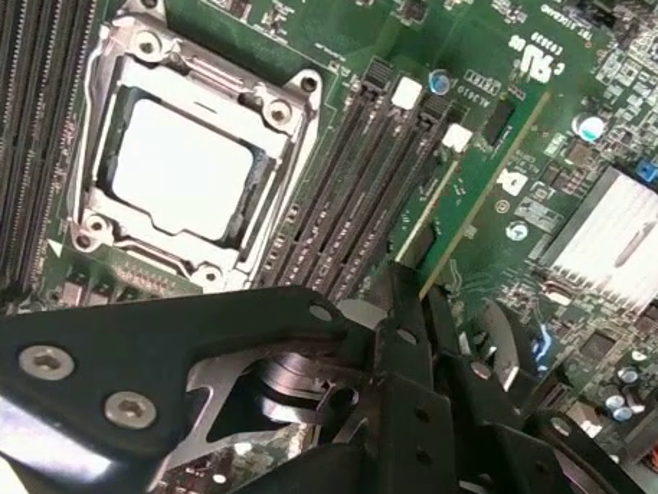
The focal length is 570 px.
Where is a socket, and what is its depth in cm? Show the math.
Position in the image: (186, 167)
Edge pixels: (85, 124), (291, 189)
Apparent span = √((291 - 85)² + (189 - 124)²) = 216 px
Physical span ≈ 7.5 cm
Depth = focal length · physical span / apparent span = 570 · 7.5 / 216 = 19.8 cm
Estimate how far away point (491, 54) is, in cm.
18.8
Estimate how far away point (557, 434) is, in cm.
12.1
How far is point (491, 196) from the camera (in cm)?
21.4
